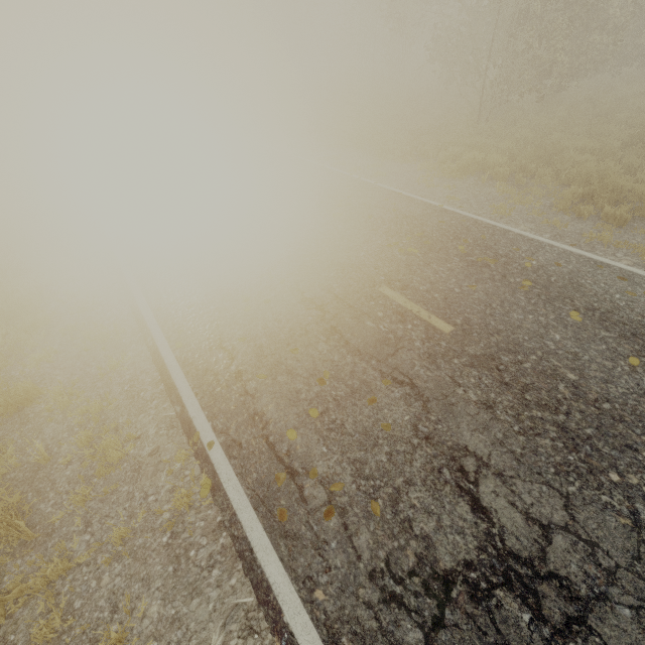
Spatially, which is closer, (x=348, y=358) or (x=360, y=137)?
(x=348, y=358)

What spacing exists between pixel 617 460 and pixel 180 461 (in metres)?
4.89

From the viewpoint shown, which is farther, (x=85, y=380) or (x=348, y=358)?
(x=85, y=380)

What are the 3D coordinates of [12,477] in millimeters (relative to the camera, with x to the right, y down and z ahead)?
(-4028, 2011, 4191)

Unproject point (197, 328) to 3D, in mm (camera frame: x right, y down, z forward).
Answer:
(-2210, 98, 5680)

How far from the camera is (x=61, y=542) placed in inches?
137

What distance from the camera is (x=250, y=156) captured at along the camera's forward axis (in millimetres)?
13125

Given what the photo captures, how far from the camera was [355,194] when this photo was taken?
924 centimetres

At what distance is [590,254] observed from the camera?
6.13 m

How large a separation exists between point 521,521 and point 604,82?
70.1 feet

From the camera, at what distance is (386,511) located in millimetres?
3252

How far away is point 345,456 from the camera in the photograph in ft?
12.2

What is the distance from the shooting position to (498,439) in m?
3.61

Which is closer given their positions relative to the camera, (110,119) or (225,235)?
(225,235)

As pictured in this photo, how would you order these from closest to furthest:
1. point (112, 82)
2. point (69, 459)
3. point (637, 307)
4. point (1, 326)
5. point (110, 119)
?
point (69, 459), point (637, 307), point (1, 326), point (110, 119), point (112, 82)

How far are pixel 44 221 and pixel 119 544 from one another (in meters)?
11.7

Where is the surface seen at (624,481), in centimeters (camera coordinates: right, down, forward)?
(297, 156, 318)

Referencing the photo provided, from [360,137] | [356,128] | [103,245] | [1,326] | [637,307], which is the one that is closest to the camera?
[637,307]

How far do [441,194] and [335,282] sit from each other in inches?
208

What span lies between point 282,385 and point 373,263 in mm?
3212

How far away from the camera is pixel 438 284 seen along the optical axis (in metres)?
5.73

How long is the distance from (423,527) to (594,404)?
2.52 meters
